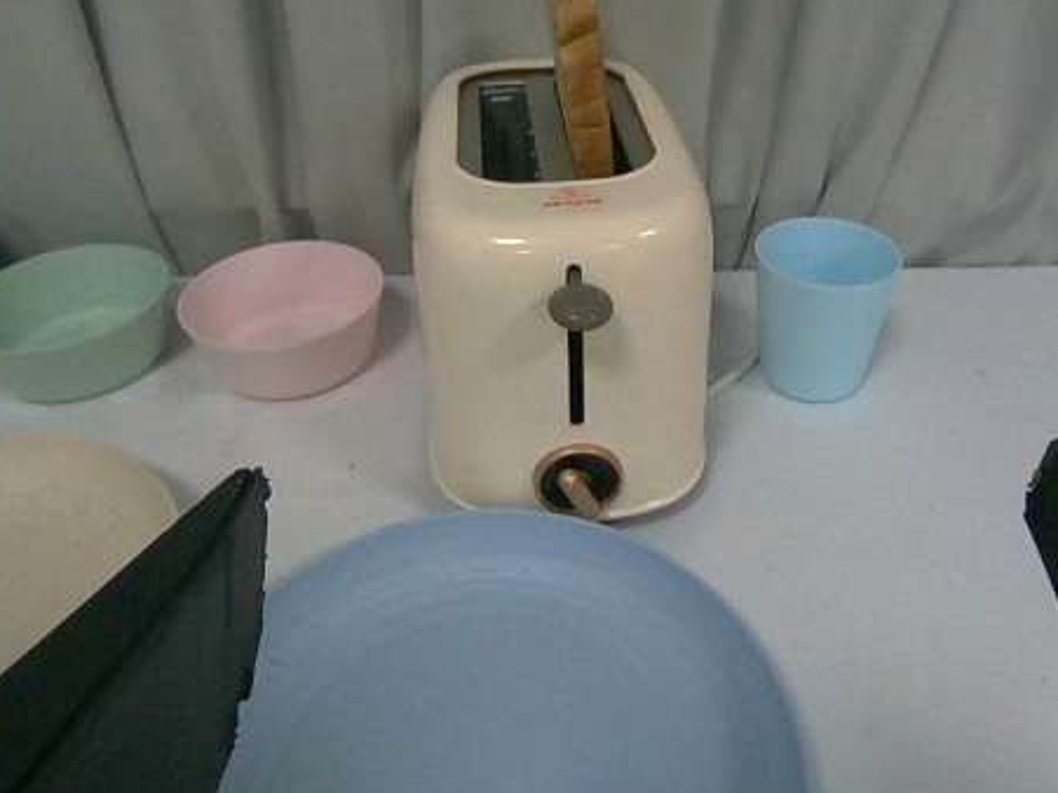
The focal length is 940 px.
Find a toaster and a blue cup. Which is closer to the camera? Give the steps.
Toaster: at (564, 287), depth ≈ 35.7 cm
Blue cup: at (808, 324), depth ≈ 48.5 cm
Compare the depths: 35.7 < 48.5
Closer to the camera: toaster
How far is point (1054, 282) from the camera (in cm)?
61.7
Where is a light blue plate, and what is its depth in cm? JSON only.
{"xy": [470, 662], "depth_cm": 36.9}
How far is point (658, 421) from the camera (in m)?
0.402
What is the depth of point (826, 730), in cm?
35.0
